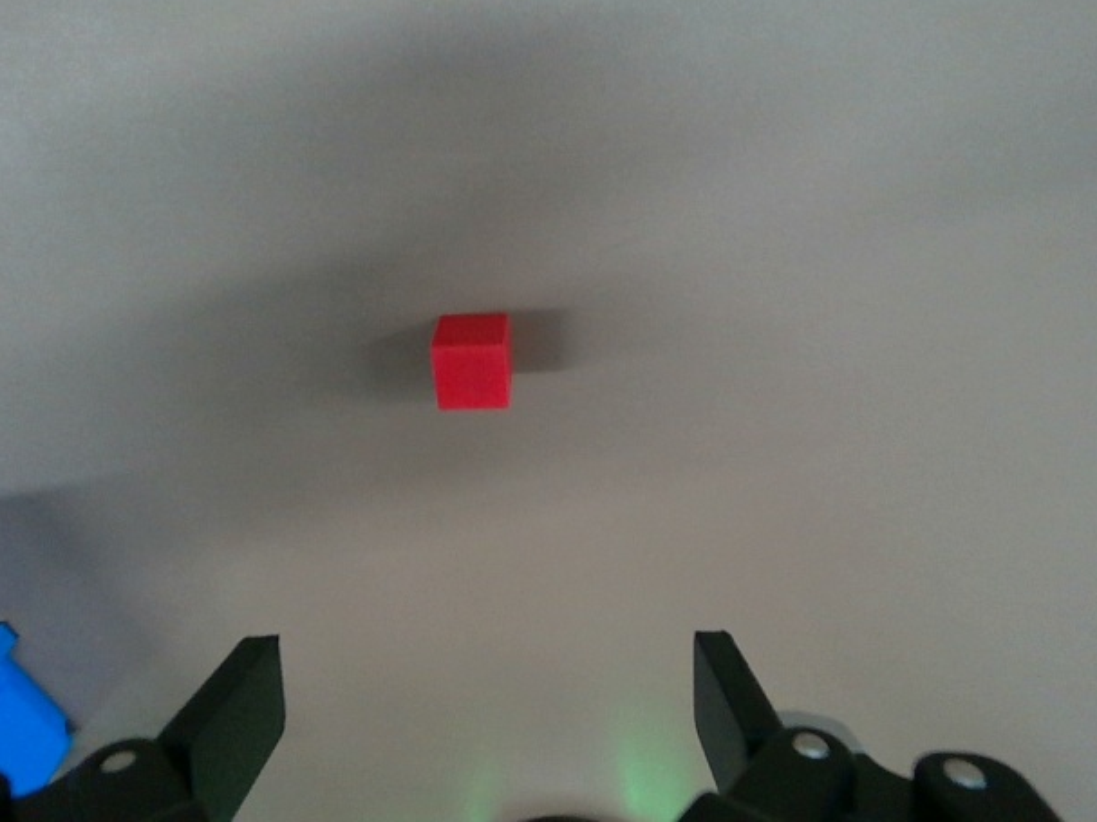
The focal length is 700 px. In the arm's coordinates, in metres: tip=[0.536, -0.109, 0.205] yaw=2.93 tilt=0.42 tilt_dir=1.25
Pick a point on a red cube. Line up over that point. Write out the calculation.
Red cube: at (472, 342)
Spot straight below the gripper: (527, 294)
Gap right in the picture ≈ -0.025 m
Gap up in the picture ≈ -0.013 m
Picture right, in the arm's axes = (cos(yaw), sin(yaw)) = (cos(2.93), sin(2.93)) = (-0.978, 0.210)
Picture up, in the arm's axes = (-sin(yaw), cos(yaw)) = (-0.210, -0.978)
Move = gap right · picture right + gap up · picture up = -0.025 · (-0.978, 0.210) + (-0.013) · (-0.210, -0.978) = (0.027, 0.007) m
Goal = tip + move = (0.536, -0.109) + (0.027, 0.007) = (0.563, -0.102) m
Length of the move = √(0.027² + 0.007²) = 0.028 m
Lined up to begin with (within 0.02 m)? 0.028 ≥ 0.02, so no
